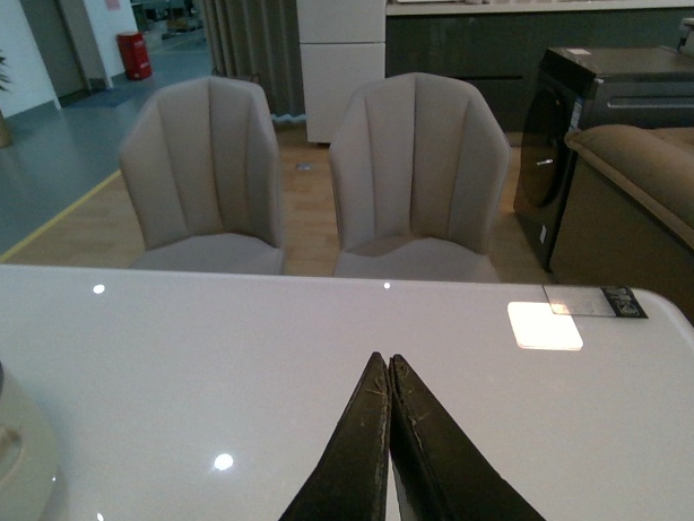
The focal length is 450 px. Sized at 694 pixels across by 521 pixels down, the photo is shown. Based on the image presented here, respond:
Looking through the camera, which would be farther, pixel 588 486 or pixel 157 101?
pixel 157 101

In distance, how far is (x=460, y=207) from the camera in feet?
3.844

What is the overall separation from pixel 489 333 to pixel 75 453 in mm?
532

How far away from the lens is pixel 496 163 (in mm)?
1072

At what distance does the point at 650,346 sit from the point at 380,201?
0.733 meters

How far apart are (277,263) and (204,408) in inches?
29.03

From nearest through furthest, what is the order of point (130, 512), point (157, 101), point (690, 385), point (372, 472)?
point (372, 472), point (130, 512), point (690, 385), point (157, 101)

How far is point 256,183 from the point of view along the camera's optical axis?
121.3cm

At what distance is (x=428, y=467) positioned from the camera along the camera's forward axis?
0.067 metres

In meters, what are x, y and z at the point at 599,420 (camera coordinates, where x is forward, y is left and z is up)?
(0.514, -0.294, -0.187)

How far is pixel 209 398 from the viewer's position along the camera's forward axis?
55.1 centimetres

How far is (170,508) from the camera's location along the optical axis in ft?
1.415

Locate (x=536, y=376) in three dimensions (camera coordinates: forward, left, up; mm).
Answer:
(570, -242, -149)

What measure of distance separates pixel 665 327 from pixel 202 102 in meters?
1.106

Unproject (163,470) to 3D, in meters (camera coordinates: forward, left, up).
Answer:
(0.466, 0.193, -0.221)

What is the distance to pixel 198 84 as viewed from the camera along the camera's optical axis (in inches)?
45.52

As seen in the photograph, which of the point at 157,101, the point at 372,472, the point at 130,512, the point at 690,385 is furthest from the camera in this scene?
the point at 157,101

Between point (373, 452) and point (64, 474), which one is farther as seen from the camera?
point (64, 474)

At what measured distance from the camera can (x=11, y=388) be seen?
0.387m

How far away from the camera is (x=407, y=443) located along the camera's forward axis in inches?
3.01

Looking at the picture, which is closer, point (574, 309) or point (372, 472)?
point (372, 472)

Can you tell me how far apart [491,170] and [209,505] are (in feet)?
3.047

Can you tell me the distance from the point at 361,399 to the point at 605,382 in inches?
23.28
